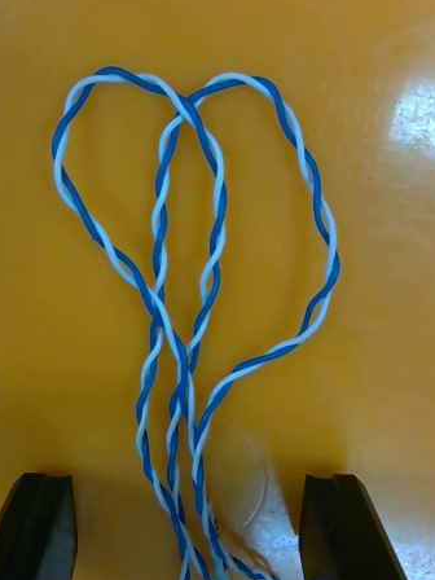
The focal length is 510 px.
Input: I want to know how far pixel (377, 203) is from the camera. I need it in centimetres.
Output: 8.9 centimetres
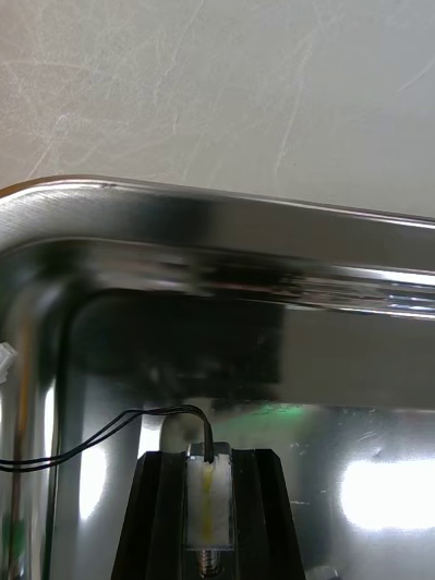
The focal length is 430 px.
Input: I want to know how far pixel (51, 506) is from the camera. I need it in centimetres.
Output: 12.7 centimetres
